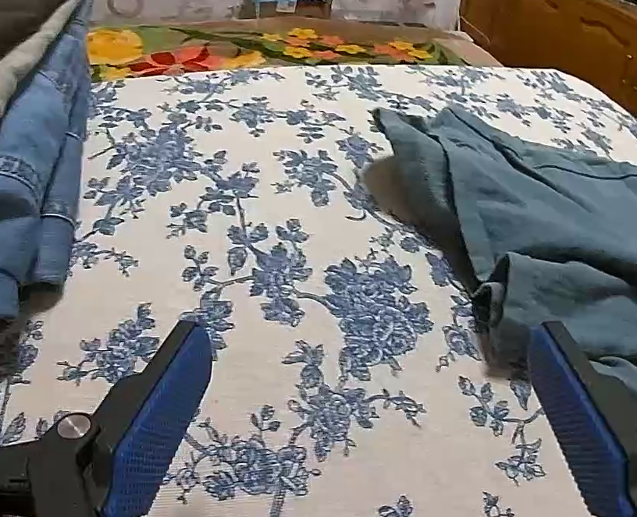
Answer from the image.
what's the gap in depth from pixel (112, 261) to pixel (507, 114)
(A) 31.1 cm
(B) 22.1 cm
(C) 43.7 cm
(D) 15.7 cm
(D) 15.7 cm
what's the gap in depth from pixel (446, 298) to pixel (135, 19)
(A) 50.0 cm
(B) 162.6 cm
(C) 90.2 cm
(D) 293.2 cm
(B) 162.6 cm
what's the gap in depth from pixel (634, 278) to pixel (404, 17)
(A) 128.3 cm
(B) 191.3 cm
(B) 191.3 cm
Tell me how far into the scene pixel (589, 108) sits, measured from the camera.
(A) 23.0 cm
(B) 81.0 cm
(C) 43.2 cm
(C) 43.2 cm
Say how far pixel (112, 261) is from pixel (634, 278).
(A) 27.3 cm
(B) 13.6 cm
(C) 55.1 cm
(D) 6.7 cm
(A) 27.3 cm
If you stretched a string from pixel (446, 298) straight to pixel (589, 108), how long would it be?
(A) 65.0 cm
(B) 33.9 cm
(B) 33.9 cm
